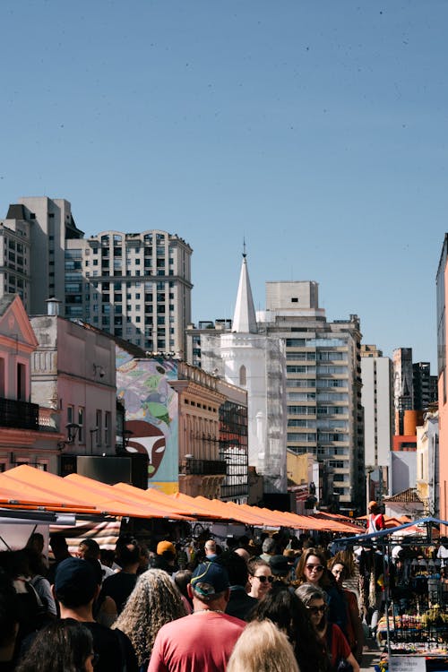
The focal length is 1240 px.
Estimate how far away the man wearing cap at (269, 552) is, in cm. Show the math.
Opposite edges: (272, 537), (266, 563)
True span ≈ 32.4 cm
Span in pixels = sqrt((272 - 266)^2 + (563 - 537)^2) = 27 px
Distance = focal length * true span / span in pixels = 1240 * 32.4 / 27 = 1488.0 cm
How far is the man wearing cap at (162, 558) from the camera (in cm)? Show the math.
Opposite edges: (167, 540), (167, 573)
True span ≈ 33.3 cm
Span in pixels = 573 - 540 = 33 px
Distance = focal length * true span / span in pixels = 1240 * 33.3 / 33 = 1251.3 cm
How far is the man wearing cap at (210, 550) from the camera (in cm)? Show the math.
Opposite edges: (209, 539), (211, 561)
True span ≈ 27.1 cm
Span in pixels = sqrt((211 - 209)^2 + (561 - 539)^2) = 22 px
Distance = focal length * true span / span in pixels = 1240 * 27.1 / 22 = 1527.5 cm
